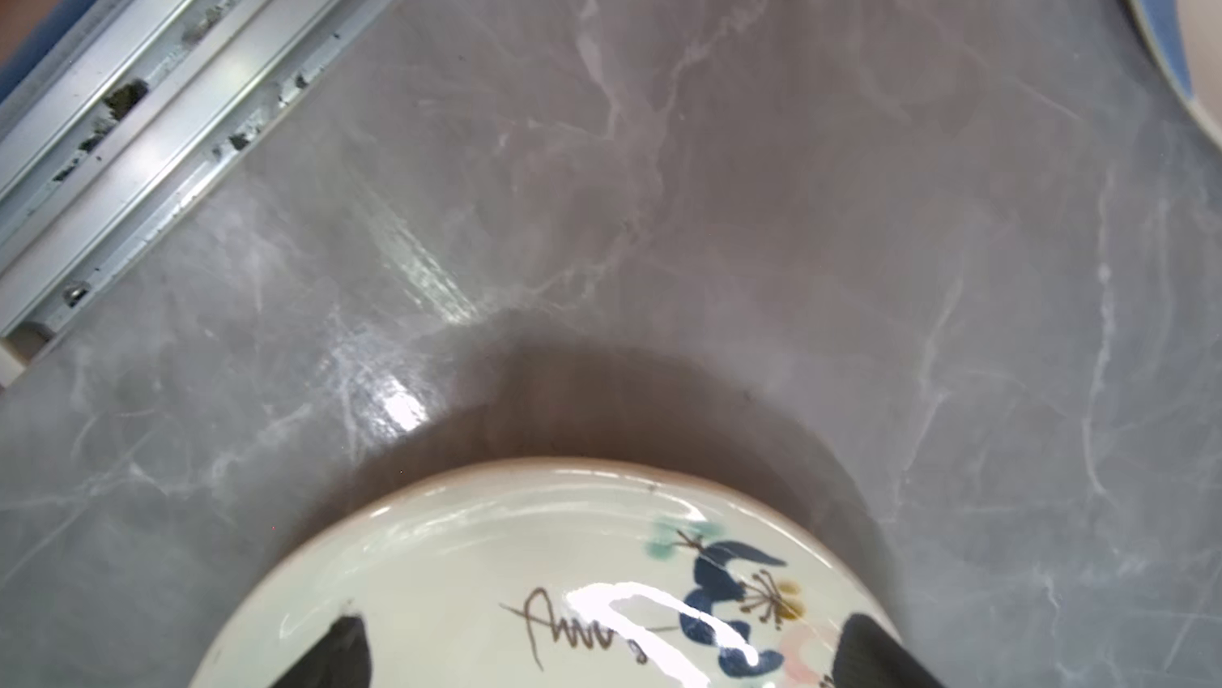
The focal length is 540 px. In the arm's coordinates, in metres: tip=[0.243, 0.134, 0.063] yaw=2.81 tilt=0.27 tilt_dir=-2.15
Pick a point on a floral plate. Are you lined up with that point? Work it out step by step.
Floral plate: pixel (602, 615)
Spot straight below the gripper: (599, 524)
Gap right in the picture ≈ 0.001 m
Gap up in the picture ≈ -0.027 m
Picture right, in the arm's axes = (cos(yaw), sin(yaw)) = (cos(2.81), sin(2.81)) = (-0.946, 0.326)
Picture up, in the arm's axes = (-sin(yaw), cos(yaw)) = (-0.326, -0.946)
Move = gap right × picture right + gap up × picture up = 0.001 × (-0.946, 0.326) + (-0.027) × (-0.326, -0.946) = (0.008, 0.026) m
New position = tip + move = (0.243, 0.134) + (0.008, 0.026) = (0.251, 0.160) m
Length of the move = √(0.008² + 0.026²) = 0.027 m
Lined up (within 0.02 m)? 0.027 ≥ 0.02, so no
